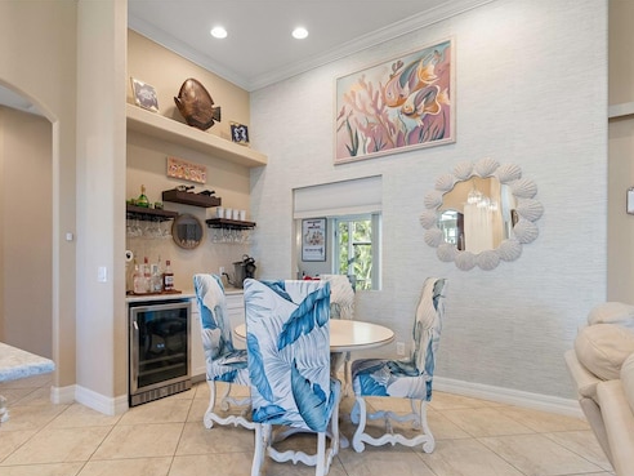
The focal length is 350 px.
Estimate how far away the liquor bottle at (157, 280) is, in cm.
345.7
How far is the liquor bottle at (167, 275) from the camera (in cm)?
353.3
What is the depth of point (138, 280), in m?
3.283
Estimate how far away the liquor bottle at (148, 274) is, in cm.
337.9
